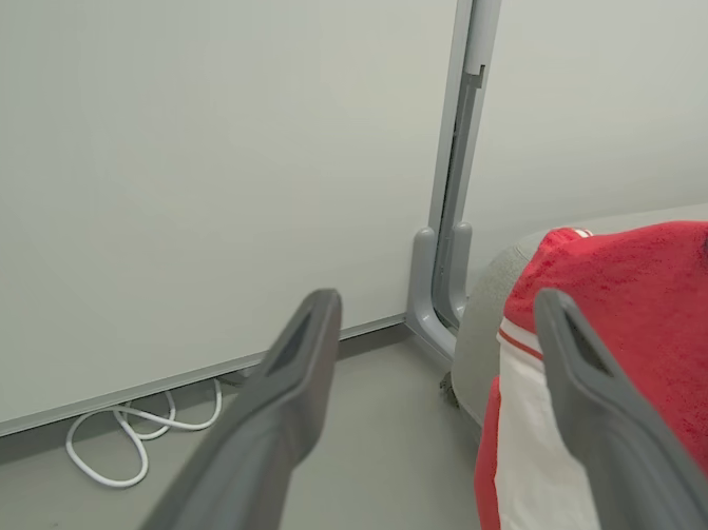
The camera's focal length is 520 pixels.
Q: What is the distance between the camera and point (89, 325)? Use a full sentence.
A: The camera is separated from point (89, 325) by 67.5 centimeters.
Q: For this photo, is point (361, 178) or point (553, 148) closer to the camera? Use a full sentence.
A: In the depth comparison of point (361, 178) and point (553, 148), the closer one is point (361, 178).
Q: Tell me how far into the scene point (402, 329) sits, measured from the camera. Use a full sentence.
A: As far as I can tell, point (402, 329) is 100.3 centimeters from the camera.
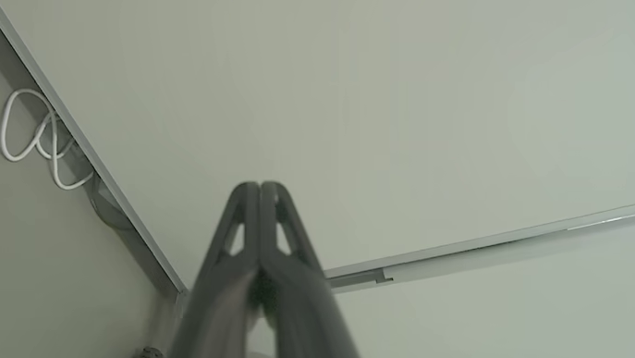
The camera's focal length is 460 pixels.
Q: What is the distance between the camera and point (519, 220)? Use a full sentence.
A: The camera is separated from point (519, 220) by 87.5 centimeters.
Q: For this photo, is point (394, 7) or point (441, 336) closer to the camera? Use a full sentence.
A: In the depth comparison of point (394, 7) and point (441, 336), the closer one is point (394, 7).
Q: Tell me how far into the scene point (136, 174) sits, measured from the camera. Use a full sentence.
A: As far as I can tell, point (136, 174) is 78.8 centimeters from the camera.
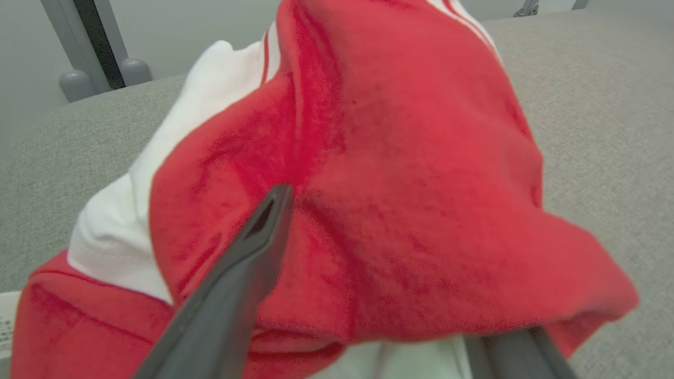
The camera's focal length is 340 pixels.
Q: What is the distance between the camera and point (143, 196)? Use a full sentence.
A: The camera is separated from point (143, 196) by 10.5 centimeters.
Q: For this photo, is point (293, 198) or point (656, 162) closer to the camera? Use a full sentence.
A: In the depth comparison of point (293, 198) and point (656, 162), the closer one is point (293, 198).
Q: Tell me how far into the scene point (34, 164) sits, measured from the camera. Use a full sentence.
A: As far as I can tell, point (34, 164) is 23.2 centimeters from the camera.
